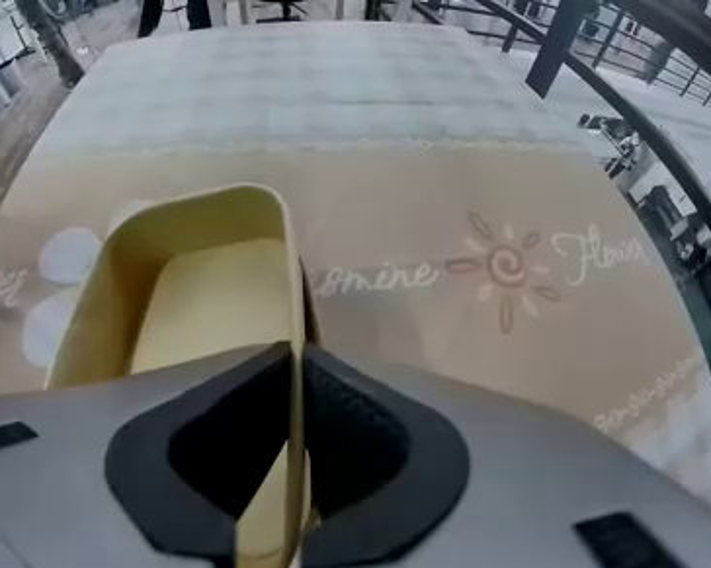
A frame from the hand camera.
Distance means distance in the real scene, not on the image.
Question: Please compute the straight-line distance between pixel (473,172) and pixel (55,205).
Answer: ~0.467 m

Question: Please compute the straight-line distance between pixel (485,217) and pixel (336,71).
Answer: ~0.301 m

Question: Please compute the straight-line distance between pixel (352,246) and pixel (293,190).
Answer: ~0.080 m

